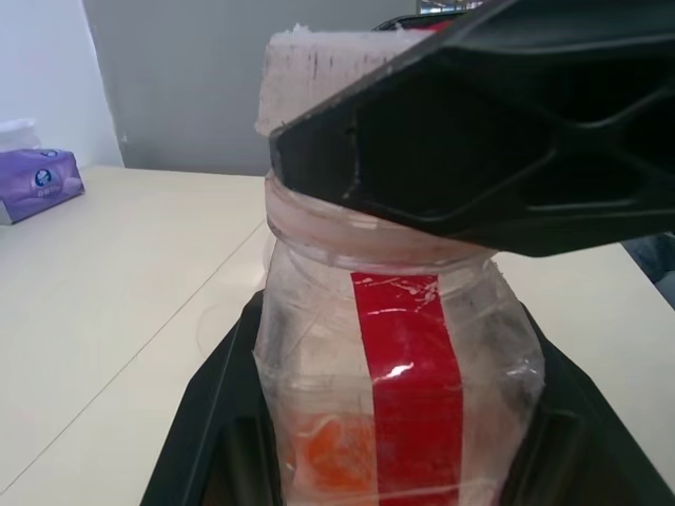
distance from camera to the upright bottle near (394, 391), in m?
It's about 0.057 m away.
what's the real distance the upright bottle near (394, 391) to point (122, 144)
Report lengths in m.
I'd say 0.874 m.
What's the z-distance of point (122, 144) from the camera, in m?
Maybe 0.789 m.
